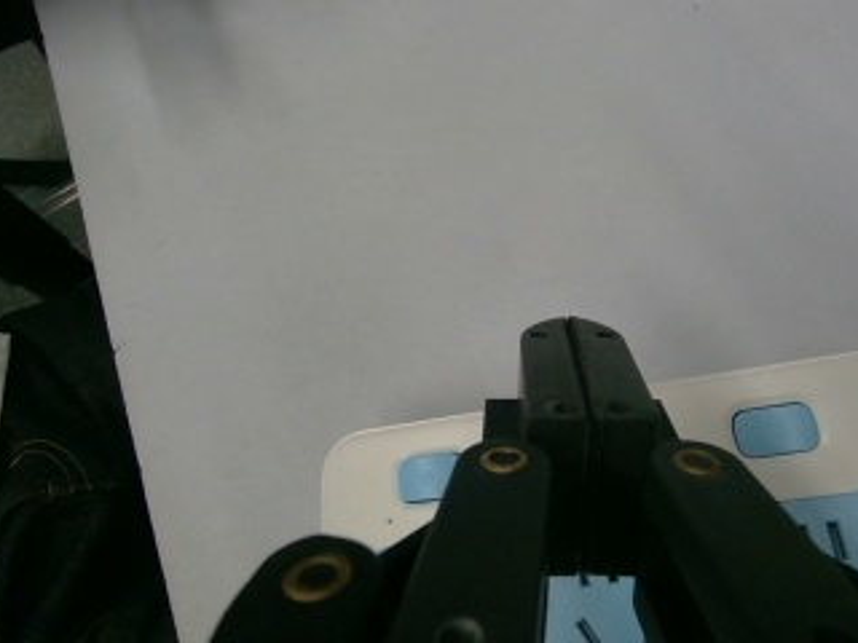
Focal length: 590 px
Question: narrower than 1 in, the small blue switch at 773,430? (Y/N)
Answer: Y

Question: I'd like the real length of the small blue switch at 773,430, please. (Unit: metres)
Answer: It's about 0.018 m long.

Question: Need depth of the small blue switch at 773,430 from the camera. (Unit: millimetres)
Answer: About 134 mm from the camera.

